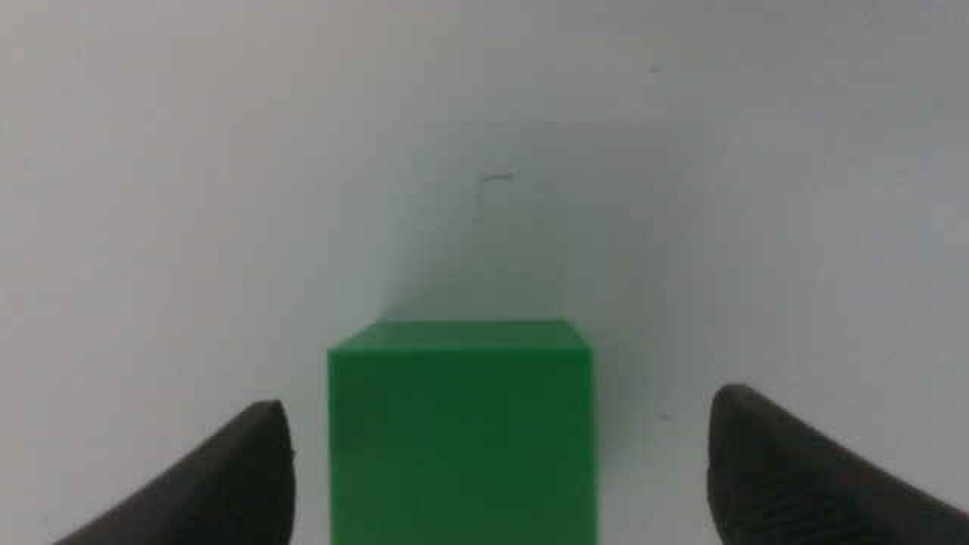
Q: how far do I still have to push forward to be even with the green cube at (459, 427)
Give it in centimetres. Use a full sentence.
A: The fingertips would come level with the green cube at (459, 427) after a forward move of 1.7 cm.
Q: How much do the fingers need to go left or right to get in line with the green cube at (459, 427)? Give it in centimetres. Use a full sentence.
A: The side offset from the fingertips to the green cube at (459, 427) works out to 0.9 cm left.
